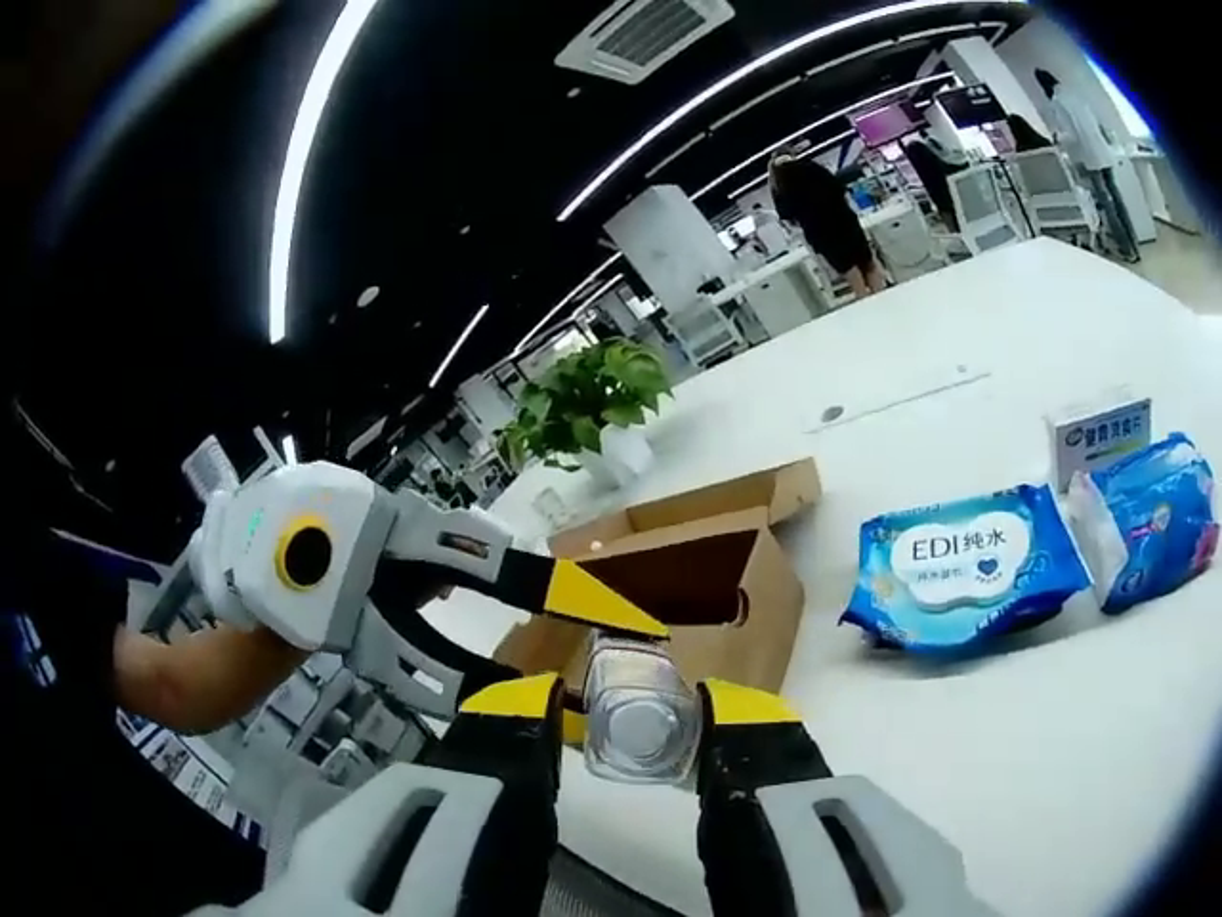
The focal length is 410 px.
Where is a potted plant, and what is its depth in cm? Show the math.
Pixel: (583, 411)
Endpoints: (523, 388), (636, 423)
Span in pixels = √((636 - 523)² + (423 - 388)²) = 118 px
Real span ≈ 23.4 cm
Distance = focal length · real span / span in pixels = 410 · 23.4 / 118 = 81.3 cm
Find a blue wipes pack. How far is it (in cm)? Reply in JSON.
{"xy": [965, 572], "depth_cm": 19.4}
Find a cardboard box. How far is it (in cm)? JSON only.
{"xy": [697, 558], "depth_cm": 35.3}
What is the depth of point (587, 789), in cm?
28.9
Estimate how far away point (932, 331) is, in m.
0.503
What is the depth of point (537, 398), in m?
0.723
